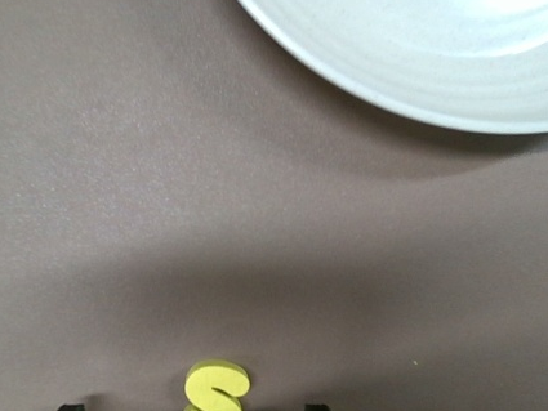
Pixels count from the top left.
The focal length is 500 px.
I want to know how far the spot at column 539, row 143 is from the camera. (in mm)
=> 178 mm
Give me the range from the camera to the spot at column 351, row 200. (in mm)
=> 169 mm
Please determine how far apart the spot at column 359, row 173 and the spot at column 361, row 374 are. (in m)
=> 0.067 m
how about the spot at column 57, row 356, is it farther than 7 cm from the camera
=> yes
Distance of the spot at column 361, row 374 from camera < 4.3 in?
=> no
